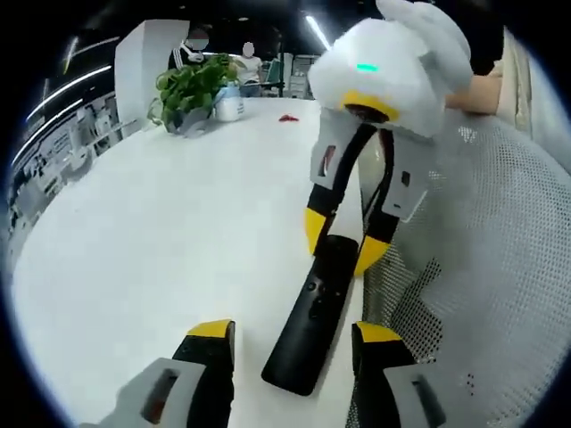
### In this picture, how far from the camera is the point at (148, 215)?
a. 22.1 centimeters
b. 41.7 centimeters
a.

### How far does the point at (256, 168) lie from the point of view of this shot?
a. 32.3 centimeters
b. 61.2 centimeters
a.

### The point at (186, 329) vs the point at (177, 291), which is nearer the lens?
a. the point at (186, 329)
b. the point at (177, 291)
a.

### If I'm looking through this camera, how far away is the point at (337, 205)?
a. 28.4 centimeters
b. 16.1 centimeters
c. 50.0 centimeters
d. 9.1 centimeters
b.

